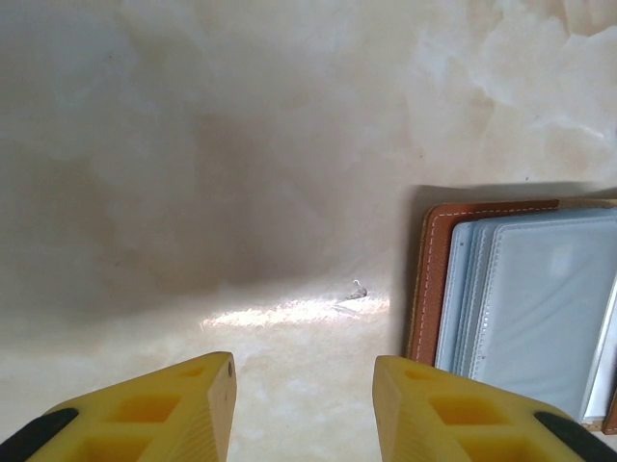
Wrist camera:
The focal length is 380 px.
Of pixel [296, 52] and pixel [396, 298], which one is farther from the camera? -> pixel [396, 298]
What is the depth value of pixel [283, 205]? -> 11.4 cm
Is pixel [106, 100] or is pixel [346, 309] the farther one from the camera? -> pixel [346, 309]
Tell me the distance from the camera to pixel [421, 133]. -> 11.9 cm
Tell me the distance from the viewpoint to pixel [132, 168]. -> 10.1 cm
